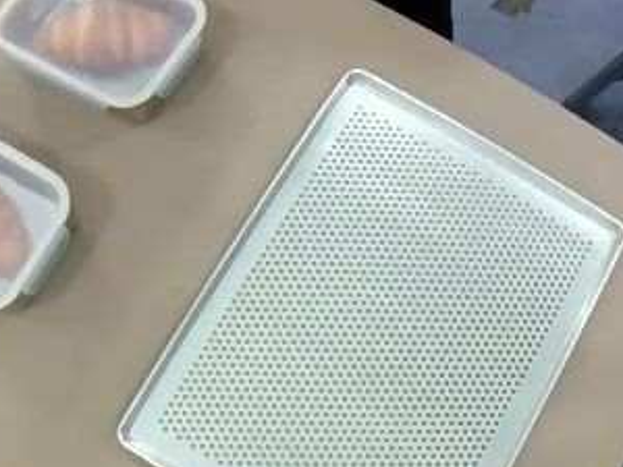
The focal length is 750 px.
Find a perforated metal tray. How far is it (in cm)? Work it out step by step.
Pixel: (385, 339)
Opposite edges: (229, 248), (530, 429)
Size in pixels = sqrt((530 - 229)^2 + (429 - 248)^2) = 351 px
Actual size: about 30.9 cm
Depth = focal length * actual size / size in pixels = 750 * 30.9 / 351 = 66.0 cm
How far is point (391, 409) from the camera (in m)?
0.64
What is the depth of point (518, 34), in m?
1.70
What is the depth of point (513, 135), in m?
0.69
